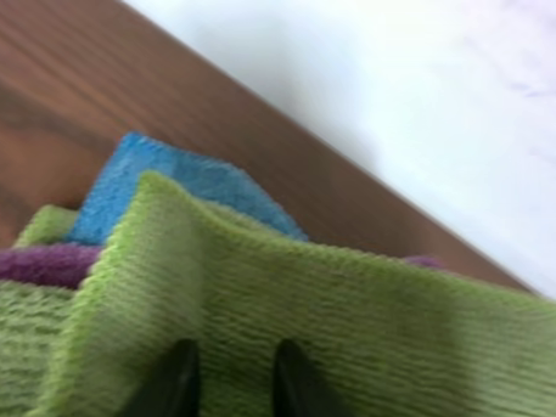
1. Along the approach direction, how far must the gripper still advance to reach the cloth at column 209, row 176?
0.059 m
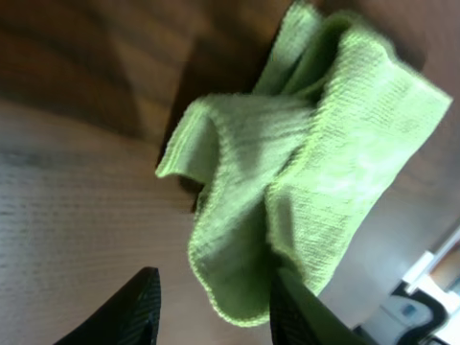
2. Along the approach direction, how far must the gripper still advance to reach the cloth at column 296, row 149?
0.042 m
